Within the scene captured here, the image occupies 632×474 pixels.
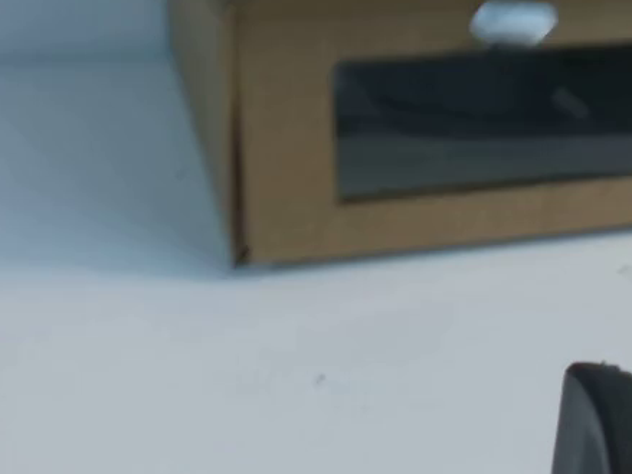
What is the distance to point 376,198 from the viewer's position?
1.549 ft

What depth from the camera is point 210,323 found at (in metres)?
0.441

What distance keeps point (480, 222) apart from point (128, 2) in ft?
1.365

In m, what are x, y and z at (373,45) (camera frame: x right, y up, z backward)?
(0.028, 0.092, -0.421)

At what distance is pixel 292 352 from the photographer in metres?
0.420

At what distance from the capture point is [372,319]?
0.443 meters

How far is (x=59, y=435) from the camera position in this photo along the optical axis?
14.59 inches

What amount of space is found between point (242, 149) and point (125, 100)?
0.988 feet

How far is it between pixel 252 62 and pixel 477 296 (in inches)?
6.59

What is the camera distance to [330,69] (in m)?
0.424

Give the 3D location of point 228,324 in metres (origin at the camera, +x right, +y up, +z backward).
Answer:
(-0.044, -0.044, -0.440)

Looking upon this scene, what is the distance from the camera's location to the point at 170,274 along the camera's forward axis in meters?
0.482

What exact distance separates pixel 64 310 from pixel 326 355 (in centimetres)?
14.1

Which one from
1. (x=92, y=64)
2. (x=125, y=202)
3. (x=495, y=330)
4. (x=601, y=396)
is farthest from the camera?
(x=92, y=64)

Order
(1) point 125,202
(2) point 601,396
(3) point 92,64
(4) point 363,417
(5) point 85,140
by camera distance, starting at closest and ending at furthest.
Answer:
(2) point 601,396 → (4) point 363,417 → (1) point 125,202 → (5) point 85,140 → (3) point 92,64

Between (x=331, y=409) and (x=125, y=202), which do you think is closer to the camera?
(x=331, y=409)

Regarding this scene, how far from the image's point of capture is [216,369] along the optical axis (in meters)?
0.409

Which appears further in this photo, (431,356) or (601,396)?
(431,356)

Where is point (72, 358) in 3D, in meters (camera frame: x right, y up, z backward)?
(-0.116, -0.058, -0.417)

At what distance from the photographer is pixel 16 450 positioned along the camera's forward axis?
36.3 cm

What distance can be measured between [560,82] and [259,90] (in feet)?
0.517

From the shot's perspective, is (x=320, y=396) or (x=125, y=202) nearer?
(x=320, y=396)

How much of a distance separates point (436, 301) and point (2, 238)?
0.847 feet
